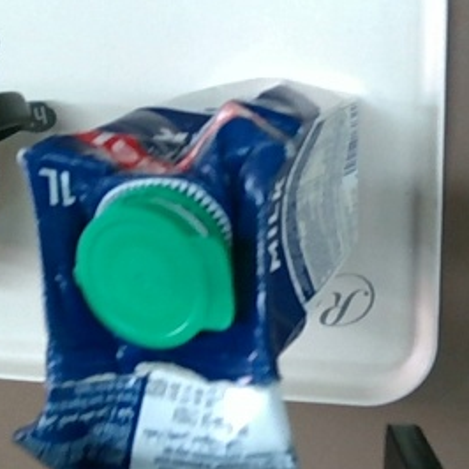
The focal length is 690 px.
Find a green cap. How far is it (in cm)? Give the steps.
Position in the image: (157, 279)
Endpoints: (145, 182), (160, 348)
Size in the image = √((160 − 145)² + (348 − 182)²) = 167 px
Physical size ≈ 3.4 cm
Distance = focal length × physical size ÷ size in the image = 690 × 3.4 ÷ 167 = 14.0 cm
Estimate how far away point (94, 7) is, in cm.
33.0
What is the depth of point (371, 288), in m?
0.327
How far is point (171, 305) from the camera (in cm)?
13.4
